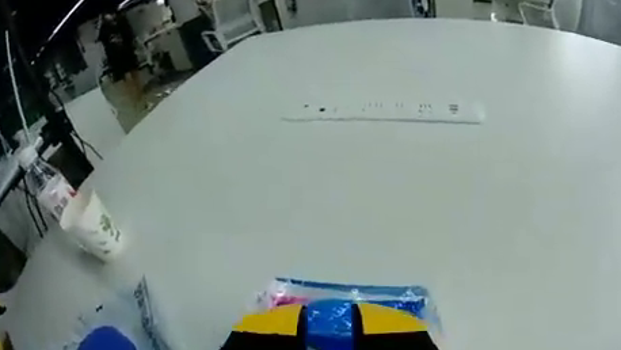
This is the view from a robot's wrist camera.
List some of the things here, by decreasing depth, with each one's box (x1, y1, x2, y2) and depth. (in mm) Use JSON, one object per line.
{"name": "white power strip", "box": [282, 102, 485, 123], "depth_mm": 394}
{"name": "white paper cup", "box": [60, 191, 125, 260], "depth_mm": 247}

